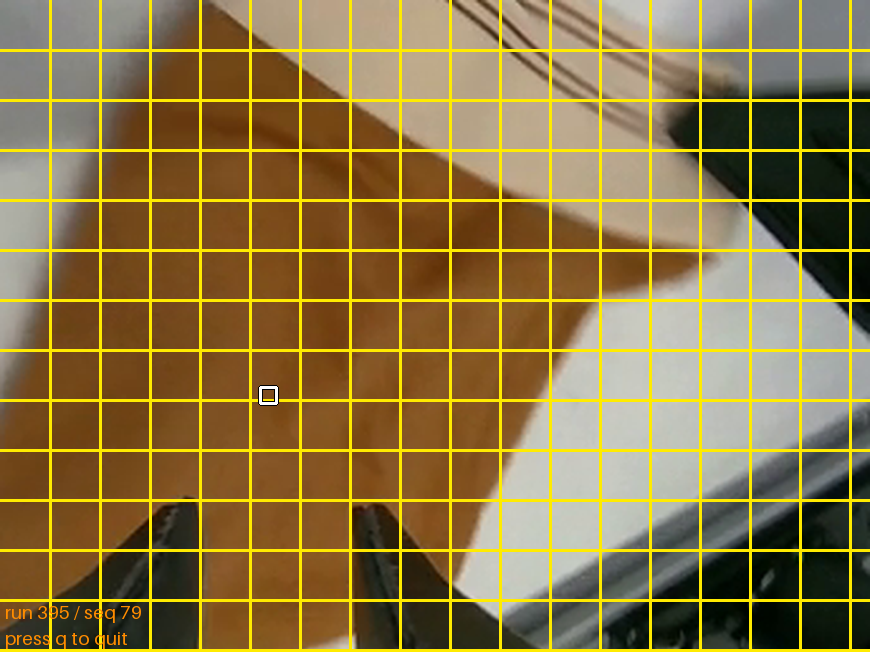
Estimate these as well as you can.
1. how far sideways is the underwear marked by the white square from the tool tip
left by 0.008 metres
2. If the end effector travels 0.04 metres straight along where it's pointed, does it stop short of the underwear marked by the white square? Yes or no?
yes
